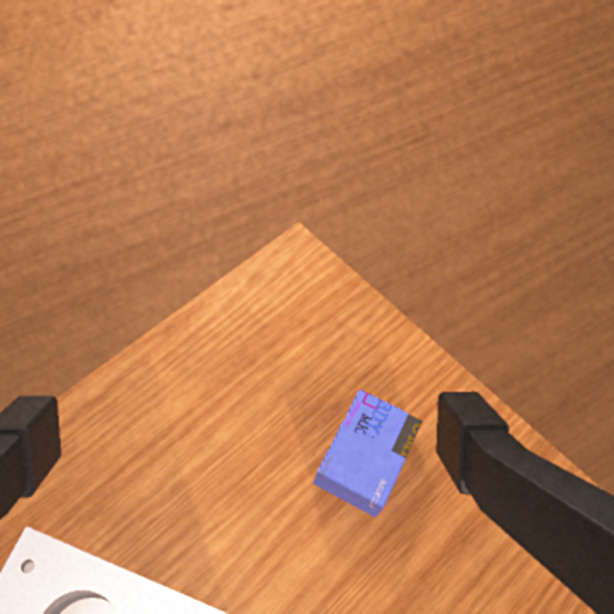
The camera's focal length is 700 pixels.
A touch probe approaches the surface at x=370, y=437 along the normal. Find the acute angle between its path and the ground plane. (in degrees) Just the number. 90
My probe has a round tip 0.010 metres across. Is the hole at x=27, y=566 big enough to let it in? Nope
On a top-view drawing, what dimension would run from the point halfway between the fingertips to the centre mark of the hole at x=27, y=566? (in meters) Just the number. 0.083
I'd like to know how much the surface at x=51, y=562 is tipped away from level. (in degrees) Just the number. 0
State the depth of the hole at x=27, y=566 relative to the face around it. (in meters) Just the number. 0.006
